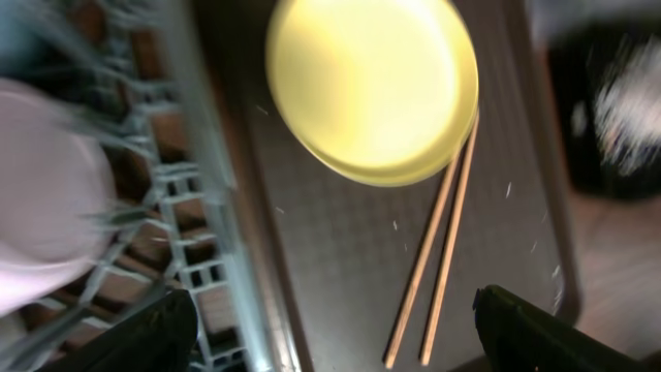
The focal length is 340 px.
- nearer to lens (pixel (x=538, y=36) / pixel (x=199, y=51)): Pixel (x=199, y=51)
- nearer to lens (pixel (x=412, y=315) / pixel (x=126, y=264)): Pixel (x=126, y=264)
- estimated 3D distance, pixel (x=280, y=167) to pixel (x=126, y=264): 131 millimetres
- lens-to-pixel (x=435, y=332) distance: 308 millimetres
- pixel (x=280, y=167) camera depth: 272 millimetres
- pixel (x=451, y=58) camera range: 310 millimetres
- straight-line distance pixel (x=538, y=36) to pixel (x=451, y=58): 115 millimetres
